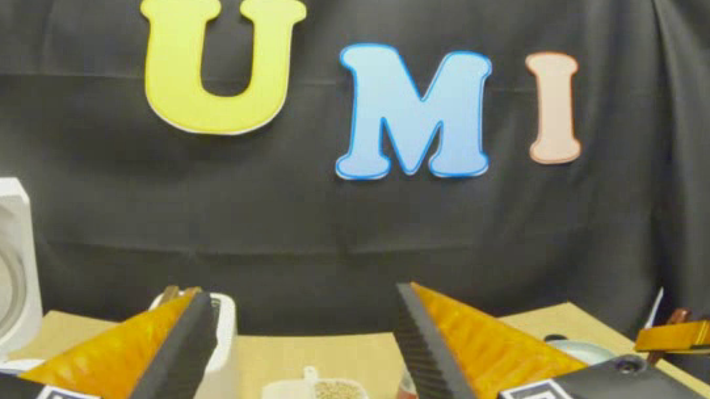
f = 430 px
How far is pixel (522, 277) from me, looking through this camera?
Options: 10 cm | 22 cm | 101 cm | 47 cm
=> 101 cm
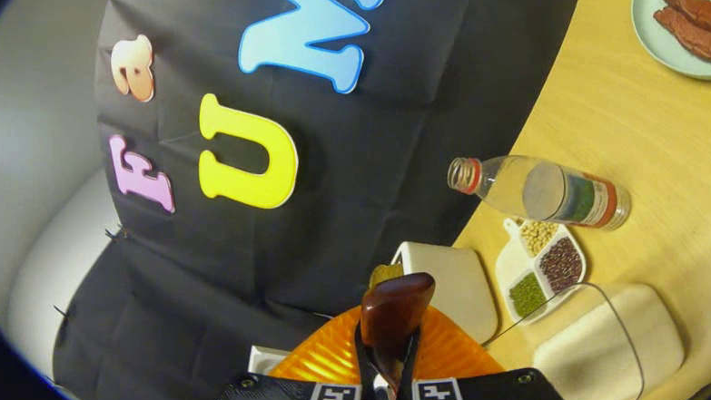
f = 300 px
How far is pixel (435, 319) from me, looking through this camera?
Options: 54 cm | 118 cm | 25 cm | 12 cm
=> 12 cm
